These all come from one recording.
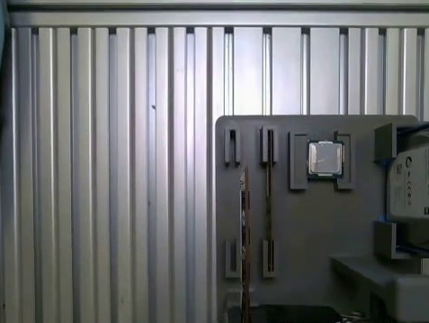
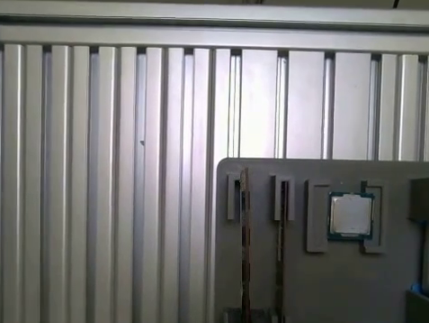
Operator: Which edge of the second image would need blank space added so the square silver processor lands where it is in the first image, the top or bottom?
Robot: bottom
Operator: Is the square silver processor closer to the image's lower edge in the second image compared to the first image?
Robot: yes
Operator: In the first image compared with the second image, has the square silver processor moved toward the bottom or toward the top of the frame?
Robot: toward the top
